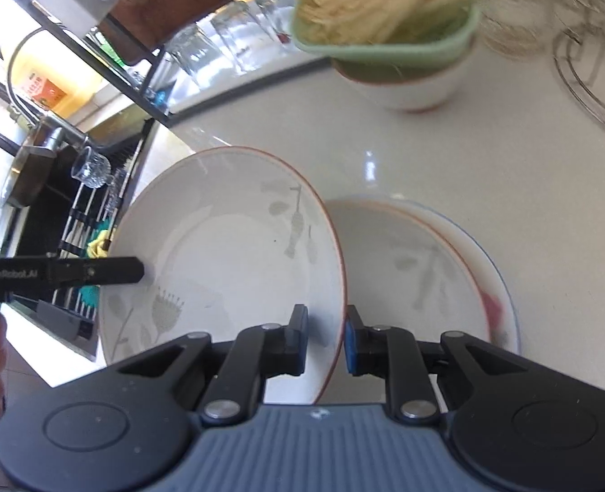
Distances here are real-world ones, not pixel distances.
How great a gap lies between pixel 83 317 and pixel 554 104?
0.611 meters

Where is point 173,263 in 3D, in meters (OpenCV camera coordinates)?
(-0.077, 0.011, 0.188)

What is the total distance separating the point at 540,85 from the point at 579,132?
0.192 feet

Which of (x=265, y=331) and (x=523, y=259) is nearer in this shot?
(x=265, y=331)

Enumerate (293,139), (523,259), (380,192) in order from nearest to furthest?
(523,259) → (380,192) → (293,139)

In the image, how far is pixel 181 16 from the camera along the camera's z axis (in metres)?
0.346

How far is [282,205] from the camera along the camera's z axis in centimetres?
17.0

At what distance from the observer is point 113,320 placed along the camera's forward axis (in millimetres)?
178

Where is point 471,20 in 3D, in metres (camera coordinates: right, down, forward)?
(0.095, -0.129, 0.140)

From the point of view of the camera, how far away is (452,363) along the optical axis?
0.245 feet

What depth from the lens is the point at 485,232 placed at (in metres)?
0.206

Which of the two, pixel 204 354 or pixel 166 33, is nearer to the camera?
pixel 204 354

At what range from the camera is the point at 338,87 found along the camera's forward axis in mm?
311

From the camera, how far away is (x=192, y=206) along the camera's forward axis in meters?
0.191

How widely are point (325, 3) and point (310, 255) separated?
18.7 centimetres

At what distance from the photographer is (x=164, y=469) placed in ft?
0.137

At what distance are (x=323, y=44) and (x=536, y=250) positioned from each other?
0.208 meters

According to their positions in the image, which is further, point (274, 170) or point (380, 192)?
point (380, 192)

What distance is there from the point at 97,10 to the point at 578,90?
1.631 ft

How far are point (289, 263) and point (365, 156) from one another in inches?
5.70

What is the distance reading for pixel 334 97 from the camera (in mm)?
308

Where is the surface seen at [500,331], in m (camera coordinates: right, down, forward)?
(0.106, 0.048, 0.153)

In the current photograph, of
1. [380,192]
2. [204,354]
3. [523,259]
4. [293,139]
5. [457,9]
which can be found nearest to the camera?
[204,354]
